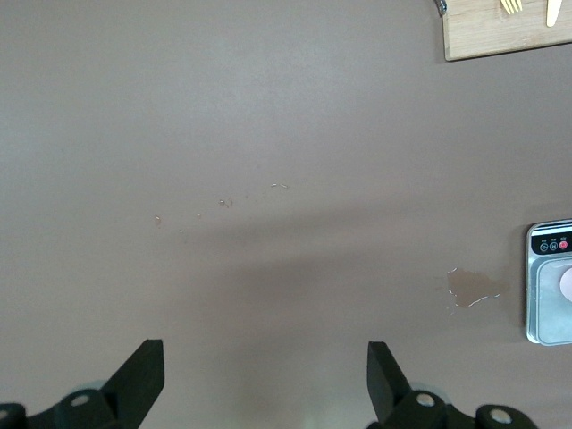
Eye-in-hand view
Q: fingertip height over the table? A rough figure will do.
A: I'd estimate 374 mm.
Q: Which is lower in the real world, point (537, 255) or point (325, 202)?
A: Point (325, 202) is lower.
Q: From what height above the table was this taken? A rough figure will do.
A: It's 522 mm up.
